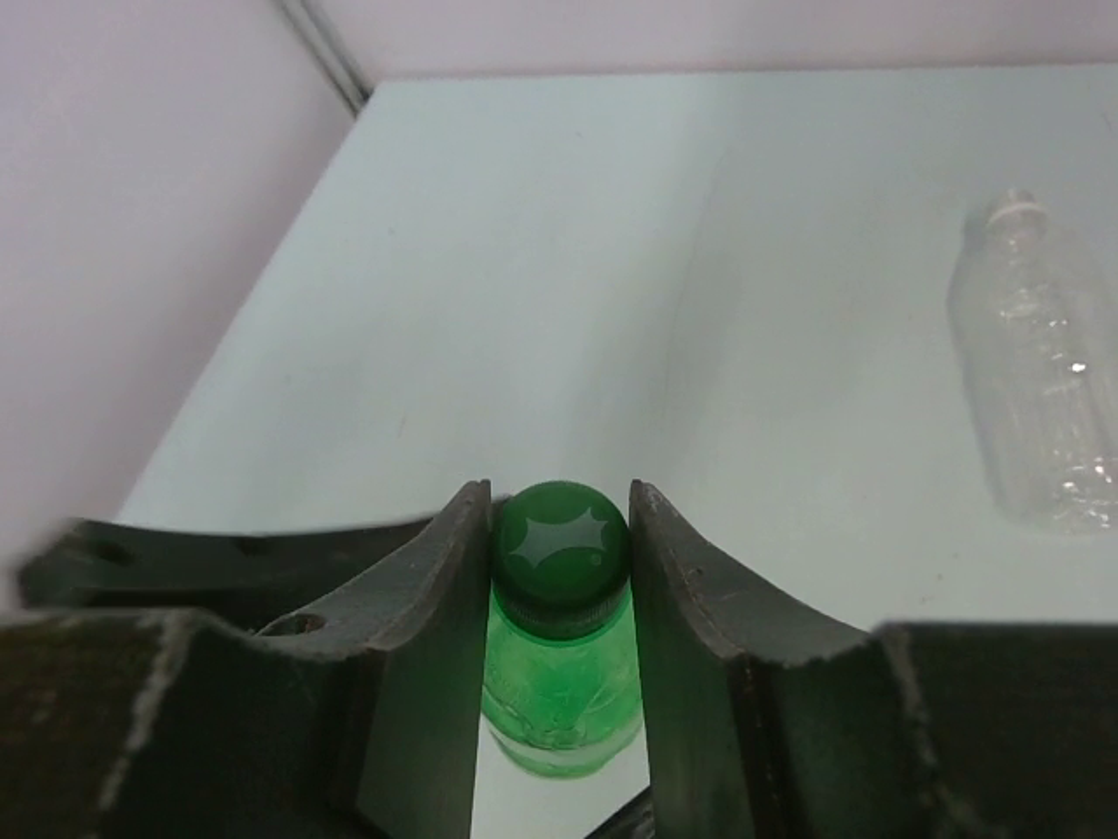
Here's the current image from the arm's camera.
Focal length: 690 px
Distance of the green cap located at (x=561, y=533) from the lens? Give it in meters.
About 0.130 meters.
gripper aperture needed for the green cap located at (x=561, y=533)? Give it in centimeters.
Roughly 2.6 centimeters.
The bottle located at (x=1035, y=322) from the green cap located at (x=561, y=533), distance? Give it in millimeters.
Roughly 414 millimeters.
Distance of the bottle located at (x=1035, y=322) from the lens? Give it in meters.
0.415 meters.
